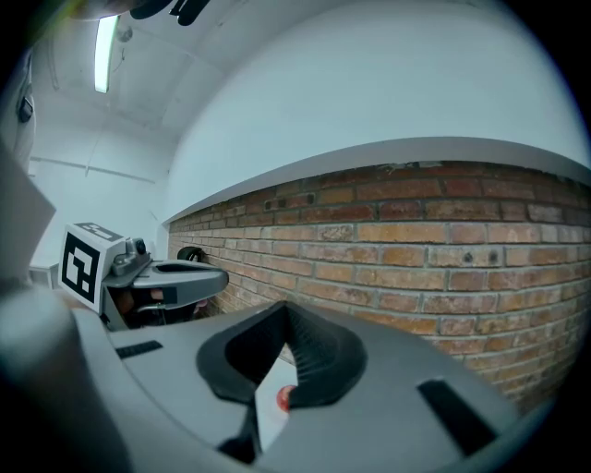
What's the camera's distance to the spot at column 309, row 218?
Maybe 441 mm.
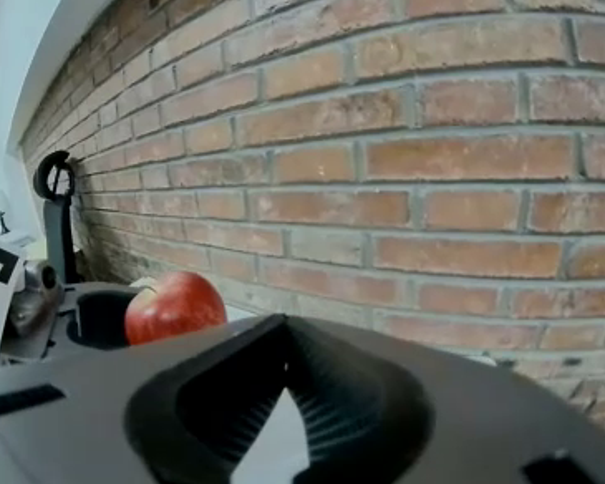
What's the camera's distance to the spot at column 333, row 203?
Maybe 311 mm.
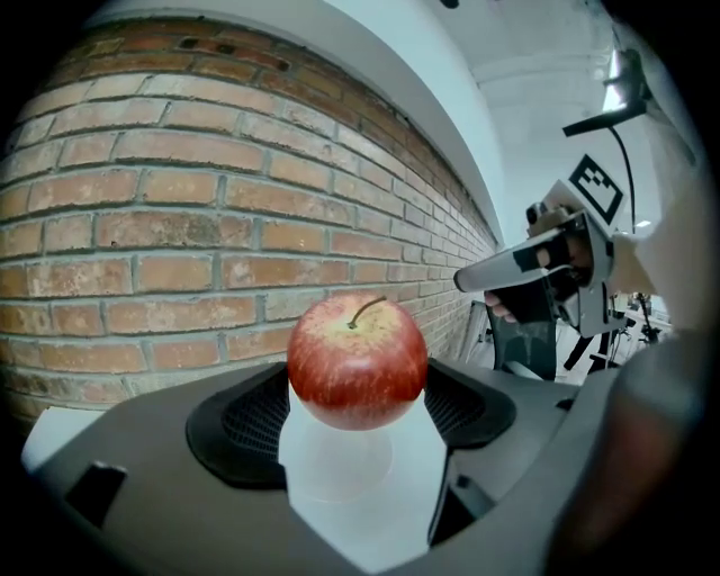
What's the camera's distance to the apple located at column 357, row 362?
Maybe 59 mm.
